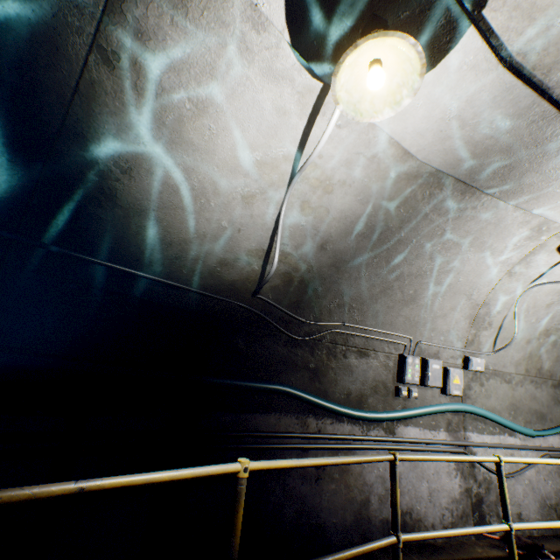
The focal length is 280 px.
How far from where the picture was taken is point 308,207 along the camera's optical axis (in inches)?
118

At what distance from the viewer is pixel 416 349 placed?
4105mm

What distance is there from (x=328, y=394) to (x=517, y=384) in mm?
3607

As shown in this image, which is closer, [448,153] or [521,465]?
[448,153]

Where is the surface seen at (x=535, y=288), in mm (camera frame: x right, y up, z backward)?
(3939, -128, -4324)

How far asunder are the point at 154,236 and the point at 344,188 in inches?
76.2

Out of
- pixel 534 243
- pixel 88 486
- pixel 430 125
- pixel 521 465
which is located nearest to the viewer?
pixel 88 486

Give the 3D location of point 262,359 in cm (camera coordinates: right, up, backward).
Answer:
(-20, -90, -320)

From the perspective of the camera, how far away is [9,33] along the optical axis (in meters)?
1.58

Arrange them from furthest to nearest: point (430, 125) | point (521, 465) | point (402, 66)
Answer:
point (521, 465), point (430, 125), point (402, 66)

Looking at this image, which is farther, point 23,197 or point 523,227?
point 523,227

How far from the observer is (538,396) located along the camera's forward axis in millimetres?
4836

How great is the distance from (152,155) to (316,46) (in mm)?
1422

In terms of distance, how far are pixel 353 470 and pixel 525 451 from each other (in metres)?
3.18

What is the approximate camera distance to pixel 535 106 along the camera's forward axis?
2.07 m

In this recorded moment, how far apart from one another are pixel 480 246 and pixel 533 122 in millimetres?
1861

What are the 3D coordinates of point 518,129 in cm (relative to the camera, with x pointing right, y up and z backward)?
(191, 121, -224)

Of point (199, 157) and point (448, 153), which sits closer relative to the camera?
point (199, 157)

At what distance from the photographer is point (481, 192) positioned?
3.09 meters

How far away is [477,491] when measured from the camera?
157 inches

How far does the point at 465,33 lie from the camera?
5.60ft

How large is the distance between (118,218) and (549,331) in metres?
6.62

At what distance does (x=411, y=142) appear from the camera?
246cm
